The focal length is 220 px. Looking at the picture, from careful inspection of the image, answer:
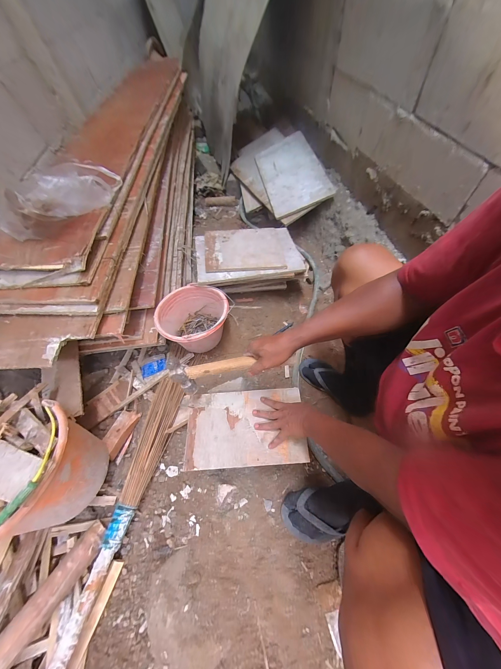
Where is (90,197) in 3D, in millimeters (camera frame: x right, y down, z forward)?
(-465, -400, 641)

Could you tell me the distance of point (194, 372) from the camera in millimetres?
503

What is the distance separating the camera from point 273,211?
1.18 meters

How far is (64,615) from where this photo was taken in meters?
0.51

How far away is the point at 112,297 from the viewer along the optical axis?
2.239 feet

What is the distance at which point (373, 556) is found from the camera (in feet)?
0.78

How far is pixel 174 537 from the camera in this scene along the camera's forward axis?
587 mm

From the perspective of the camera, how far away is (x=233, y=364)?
19.26 inches

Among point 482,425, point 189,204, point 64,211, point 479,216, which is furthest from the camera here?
point 189,204

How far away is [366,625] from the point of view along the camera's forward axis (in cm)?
19.4

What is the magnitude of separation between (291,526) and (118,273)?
0.90m

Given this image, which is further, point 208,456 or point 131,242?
point 131,242

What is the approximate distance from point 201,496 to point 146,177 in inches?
48.98

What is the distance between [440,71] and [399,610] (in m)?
1.09

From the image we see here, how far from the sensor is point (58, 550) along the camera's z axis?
0.59 m

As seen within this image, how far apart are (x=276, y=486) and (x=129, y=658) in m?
0.47

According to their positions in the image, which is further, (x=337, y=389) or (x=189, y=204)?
(x=189, y=204)

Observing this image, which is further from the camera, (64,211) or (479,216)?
(64,211)

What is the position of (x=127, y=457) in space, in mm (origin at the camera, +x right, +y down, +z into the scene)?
(-393, 393, 702)

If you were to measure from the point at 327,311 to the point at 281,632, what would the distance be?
703mm

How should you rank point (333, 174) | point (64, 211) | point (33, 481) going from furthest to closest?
point (333, 174), point (64, 211), point (33, 481)

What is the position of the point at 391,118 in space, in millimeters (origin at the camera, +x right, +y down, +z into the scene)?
(513, -782, 800)

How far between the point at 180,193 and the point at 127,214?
2.003 feet
